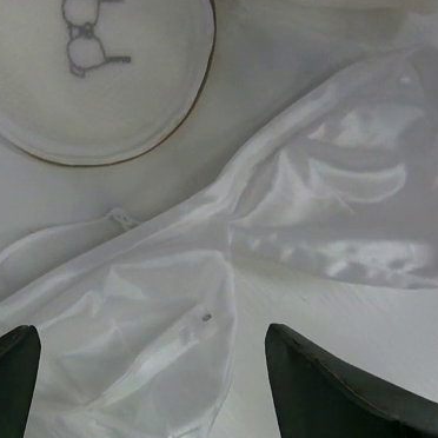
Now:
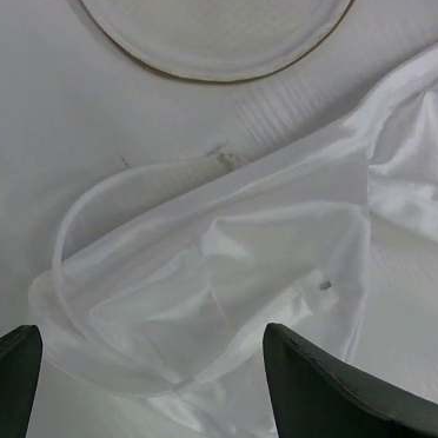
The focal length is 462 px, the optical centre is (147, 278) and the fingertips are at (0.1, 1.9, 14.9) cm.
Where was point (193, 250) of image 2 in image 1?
[97, 291]
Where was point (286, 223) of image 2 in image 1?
[164, 269]
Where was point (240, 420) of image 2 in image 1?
[144, 433]
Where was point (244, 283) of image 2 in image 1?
[142, 319]
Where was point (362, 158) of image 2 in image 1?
[224, 216]
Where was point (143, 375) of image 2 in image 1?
[61, 400]
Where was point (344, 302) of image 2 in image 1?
[221, 329]
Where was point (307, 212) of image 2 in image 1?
[184, 260]
